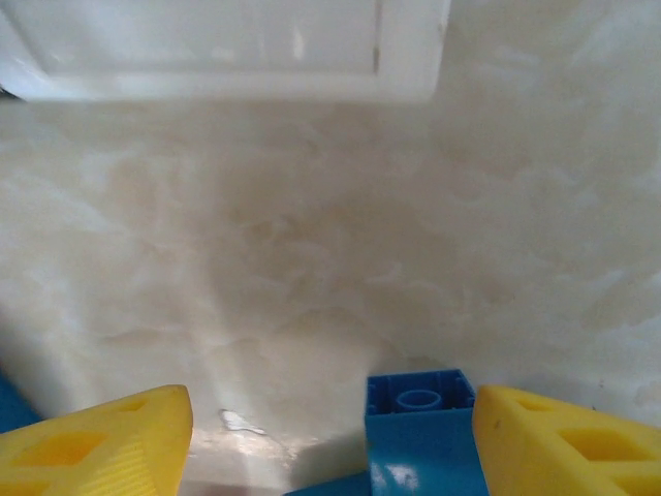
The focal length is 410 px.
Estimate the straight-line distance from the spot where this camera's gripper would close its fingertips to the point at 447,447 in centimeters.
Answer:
3.8

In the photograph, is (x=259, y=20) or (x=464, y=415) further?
(x=259, y=20)

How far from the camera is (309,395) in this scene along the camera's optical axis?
0.140 metres

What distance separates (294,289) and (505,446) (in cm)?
8.0

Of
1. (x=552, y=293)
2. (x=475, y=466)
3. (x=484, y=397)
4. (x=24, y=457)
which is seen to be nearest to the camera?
(x=24, y=457)

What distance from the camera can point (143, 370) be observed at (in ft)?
0.481

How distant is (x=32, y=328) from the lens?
0.494 ft

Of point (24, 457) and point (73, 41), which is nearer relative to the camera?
point (24, 457)

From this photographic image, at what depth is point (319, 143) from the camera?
0.137m

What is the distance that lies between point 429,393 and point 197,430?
0.273 ft

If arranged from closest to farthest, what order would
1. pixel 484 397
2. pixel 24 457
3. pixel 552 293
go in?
pixel 24 457, pixel 484 397, pixel 552 293

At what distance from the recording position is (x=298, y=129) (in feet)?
0.450

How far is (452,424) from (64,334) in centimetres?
13.9

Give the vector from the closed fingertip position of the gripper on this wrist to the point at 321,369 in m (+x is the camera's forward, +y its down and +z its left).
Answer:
(0.046, 0.005, 0.004)

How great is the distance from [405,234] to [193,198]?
2.92 inches

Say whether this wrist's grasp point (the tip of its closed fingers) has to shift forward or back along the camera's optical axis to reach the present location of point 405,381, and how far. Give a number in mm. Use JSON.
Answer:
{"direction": "forward", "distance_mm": 40}

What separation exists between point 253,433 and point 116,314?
0.215ft

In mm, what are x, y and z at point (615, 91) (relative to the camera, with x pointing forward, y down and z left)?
(126, -50, -89)

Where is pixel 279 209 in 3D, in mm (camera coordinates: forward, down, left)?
(139, -15, 17)

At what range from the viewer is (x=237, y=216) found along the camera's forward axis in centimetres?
14.1

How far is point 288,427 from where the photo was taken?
0.464 ft

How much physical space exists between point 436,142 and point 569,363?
0.275 ft

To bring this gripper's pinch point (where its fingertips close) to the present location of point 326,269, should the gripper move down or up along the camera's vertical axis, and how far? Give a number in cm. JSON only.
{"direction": "up", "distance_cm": 3.0}

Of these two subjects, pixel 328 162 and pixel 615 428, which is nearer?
pixel 615 428

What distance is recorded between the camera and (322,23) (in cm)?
13.4

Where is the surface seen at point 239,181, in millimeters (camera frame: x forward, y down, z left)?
(140, -24, 32)

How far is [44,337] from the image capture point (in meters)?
0.150
